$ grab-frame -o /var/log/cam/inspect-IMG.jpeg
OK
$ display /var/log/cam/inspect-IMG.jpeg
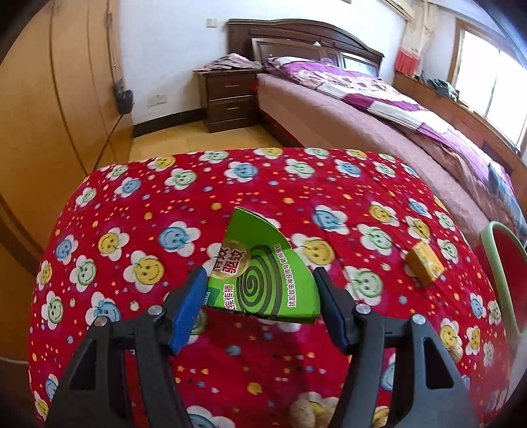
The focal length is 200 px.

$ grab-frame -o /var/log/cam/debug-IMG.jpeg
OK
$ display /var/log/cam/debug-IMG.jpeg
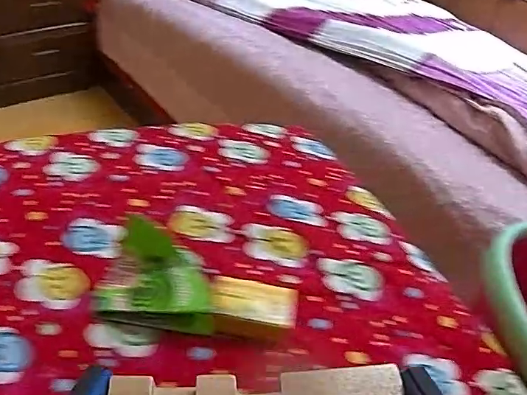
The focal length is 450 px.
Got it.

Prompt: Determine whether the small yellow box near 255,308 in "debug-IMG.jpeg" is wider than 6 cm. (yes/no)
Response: No.

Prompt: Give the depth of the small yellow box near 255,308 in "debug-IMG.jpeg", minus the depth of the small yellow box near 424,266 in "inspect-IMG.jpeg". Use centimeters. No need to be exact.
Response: 10

